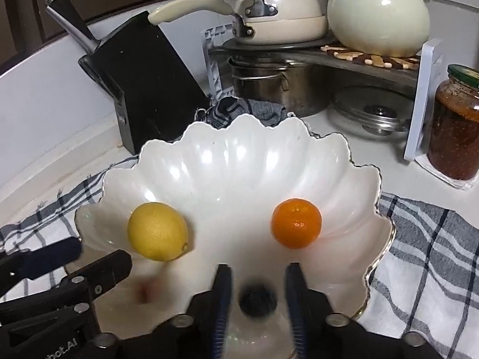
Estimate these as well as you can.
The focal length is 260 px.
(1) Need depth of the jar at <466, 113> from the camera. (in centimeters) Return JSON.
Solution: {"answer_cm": 22.5}
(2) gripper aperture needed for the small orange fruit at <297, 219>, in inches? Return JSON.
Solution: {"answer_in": 1.8}
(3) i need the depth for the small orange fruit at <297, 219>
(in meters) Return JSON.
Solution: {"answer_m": 0.222}
